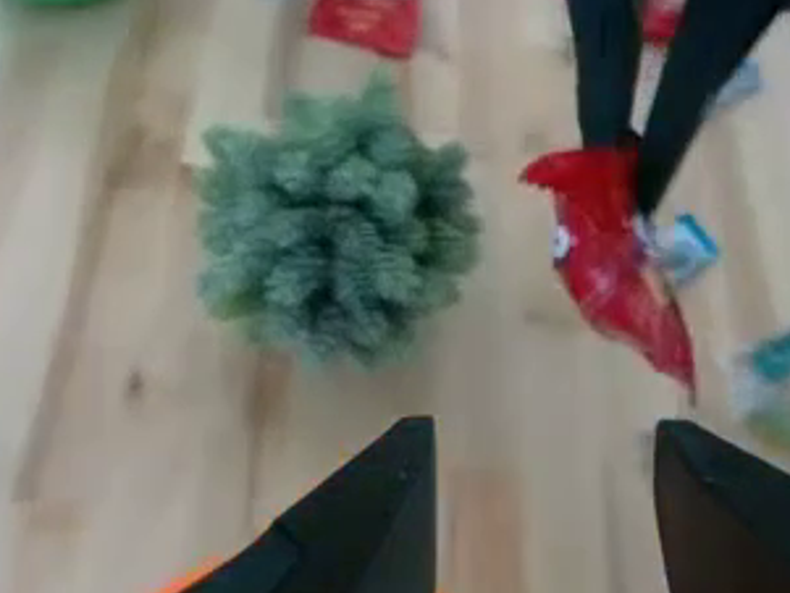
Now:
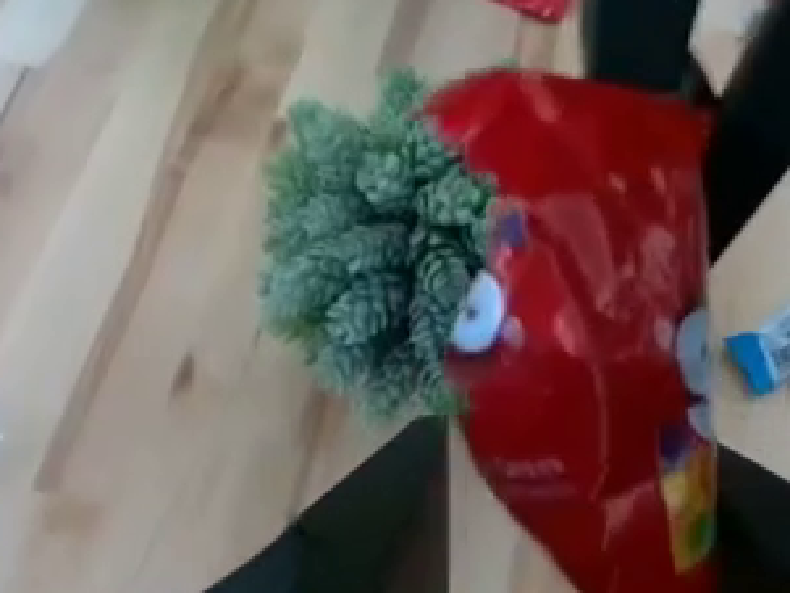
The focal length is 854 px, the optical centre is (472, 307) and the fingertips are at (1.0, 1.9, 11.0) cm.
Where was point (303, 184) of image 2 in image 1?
[228, 189]
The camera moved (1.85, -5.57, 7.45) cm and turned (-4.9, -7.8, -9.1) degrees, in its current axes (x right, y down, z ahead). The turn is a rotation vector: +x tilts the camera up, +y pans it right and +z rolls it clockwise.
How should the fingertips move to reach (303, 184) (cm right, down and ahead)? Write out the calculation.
Match in image 1: (228, 189)
Lens distortion: small
Corrected for the turn = (228, 189) rotated by (4.9, 7.8, 9.1) degrees = (373, 90)
Shift in y = 90 − 184 = -94 px
Pixels from centre = 90 − 307 = -217 px
Depth = (focal length × move down − pixels from centre × move ahead) ÷ shift = (854 × (-5.57) − (-217) × 7.45) ÷ (-94) = (-4756.78 − (-1616.65)) ÷ (-94) = -3140.13 ÷ (-94) = 33.4 cm
Right of the camera = (x − centre x) × depth ÷ focal length = (303 − 472) × 33.4 ÷ 854 = -6.6 cm
Down from the camera = (y − centre y) × depth ÷ focal length = (184 − 307) × 33.4 ÷ 854 = -4.8 cm
Offset = (right, down, depth) − fingertips = (-6.6, -4.8, 33.4) − (1.0, 1.9, 11.0) = (-7.6, -6.7, 22.4) cm
Between the fingers? no
